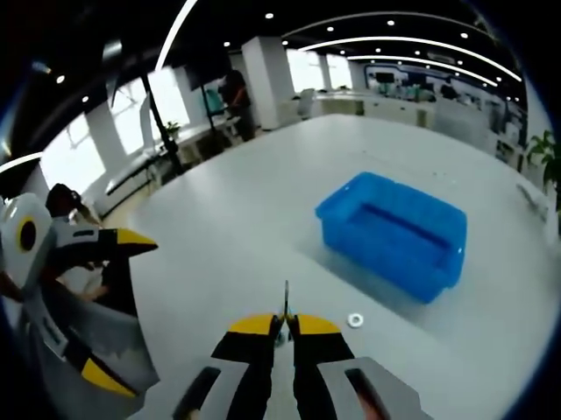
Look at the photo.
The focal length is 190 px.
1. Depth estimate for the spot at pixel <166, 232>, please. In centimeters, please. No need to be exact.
~32 cm
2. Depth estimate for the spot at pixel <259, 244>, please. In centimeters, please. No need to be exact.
~25 cm
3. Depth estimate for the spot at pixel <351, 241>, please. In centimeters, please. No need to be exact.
~18 cm
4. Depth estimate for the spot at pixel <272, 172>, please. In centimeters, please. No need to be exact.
~42 cm
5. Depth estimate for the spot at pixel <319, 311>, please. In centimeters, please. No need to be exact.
~17 cm
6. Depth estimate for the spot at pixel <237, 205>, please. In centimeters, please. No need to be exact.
~34 cm
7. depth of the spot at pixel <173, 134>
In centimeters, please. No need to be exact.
~222 cm
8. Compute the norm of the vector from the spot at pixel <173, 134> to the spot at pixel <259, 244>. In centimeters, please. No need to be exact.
~290 cm
